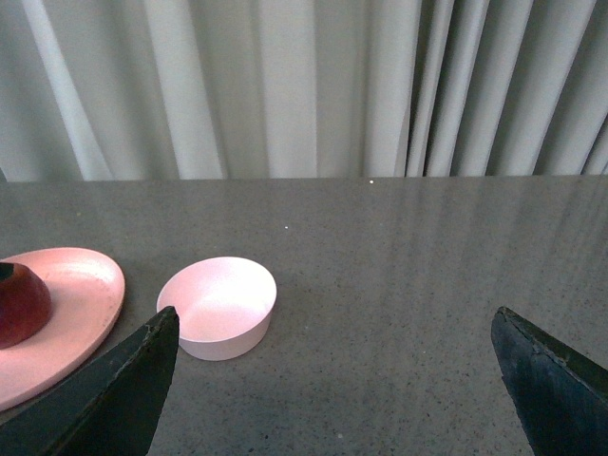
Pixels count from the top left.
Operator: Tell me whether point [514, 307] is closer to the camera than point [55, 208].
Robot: yes
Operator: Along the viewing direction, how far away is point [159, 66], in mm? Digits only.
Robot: 621
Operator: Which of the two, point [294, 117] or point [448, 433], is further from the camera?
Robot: point [294, 117]
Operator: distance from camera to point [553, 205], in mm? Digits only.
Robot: 634
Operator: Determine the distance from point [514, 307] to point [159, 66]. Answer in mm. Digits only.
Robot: 630
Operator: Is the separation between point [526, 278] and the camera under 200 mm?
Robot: no
